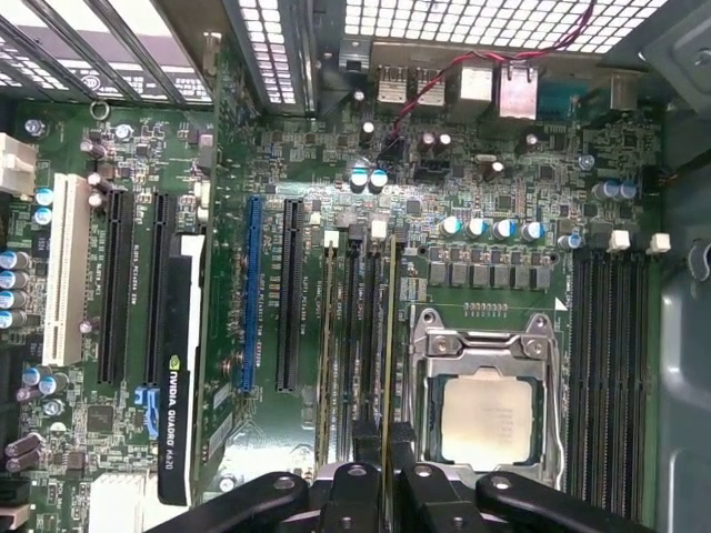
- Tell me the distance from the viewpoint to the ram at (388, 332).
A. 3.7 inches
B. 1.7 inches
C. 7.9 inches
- C
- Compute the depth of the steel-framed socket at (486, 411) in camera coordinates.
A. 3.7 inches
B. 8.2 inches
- B
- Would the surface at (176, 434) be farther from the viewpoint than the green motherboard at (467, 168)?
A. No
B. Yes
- A
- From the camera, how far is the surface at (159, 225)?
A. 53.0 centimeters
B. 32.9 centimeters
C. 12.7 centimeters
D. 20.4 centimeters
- D
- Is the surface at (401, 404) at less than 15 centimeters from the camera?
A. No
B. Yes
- A
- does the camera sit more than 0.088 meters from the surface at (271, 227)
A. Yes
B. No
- A
